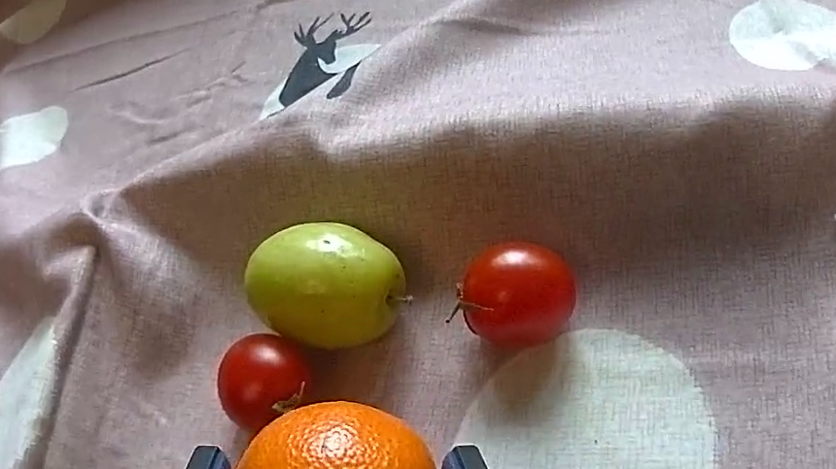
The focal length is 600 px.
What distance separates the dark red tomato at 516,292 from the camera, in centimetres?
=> Estimated at 13.8cm.
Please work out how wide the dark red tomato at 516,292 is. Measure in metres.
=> roughly 0.029m
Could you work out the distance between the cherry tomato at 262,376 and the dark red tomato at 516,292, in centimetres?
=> Roughly 6.7cm in a straight line.
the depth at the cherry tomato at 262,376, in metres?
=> Close to 0.154m.
